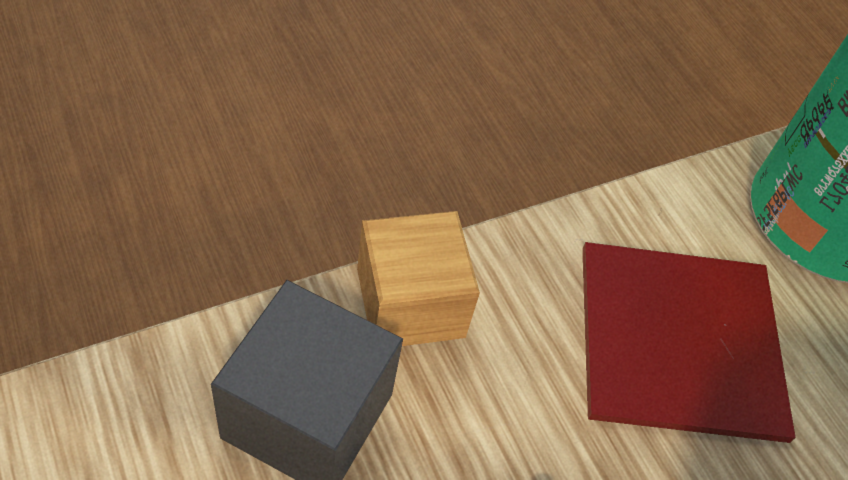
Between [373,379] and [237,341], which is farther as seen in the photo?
[237,341]

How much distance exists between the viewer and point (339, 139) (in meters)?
1.505

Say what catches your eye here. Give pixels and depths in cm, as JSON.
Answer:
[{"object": "block", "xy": [417, 277], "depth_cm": 29.8}]

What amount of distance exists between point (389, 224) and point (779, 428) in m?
0.150

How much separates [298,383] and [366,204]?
1.178 meters

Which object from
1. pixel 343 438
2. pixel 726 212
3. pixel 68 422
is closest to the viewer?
pixel 343 438

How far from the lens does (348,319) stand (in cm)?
27.8

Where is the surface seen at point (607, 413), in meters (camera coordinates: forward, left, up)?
(0.310, -0.062, -0.059)

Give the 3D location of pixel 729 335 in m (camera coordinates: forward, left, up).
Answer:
(0.333, -0.111, -0.035)

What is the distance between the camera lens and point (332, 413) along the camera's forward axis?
0.852ft

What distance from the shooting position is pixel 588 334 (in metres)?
0.327

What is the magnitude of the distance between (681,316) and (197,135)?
124.5 centimetres

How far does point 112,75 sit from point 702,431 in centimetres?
140.2

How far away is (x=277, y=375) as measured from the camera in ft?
0.868

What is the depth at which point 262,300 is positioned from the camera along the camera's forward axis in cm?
32.5

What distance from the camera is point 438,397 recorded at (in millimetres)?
311

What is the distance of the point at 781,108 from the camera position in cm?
166.7

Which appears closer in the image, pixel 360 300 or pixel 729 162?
pixel 360 300
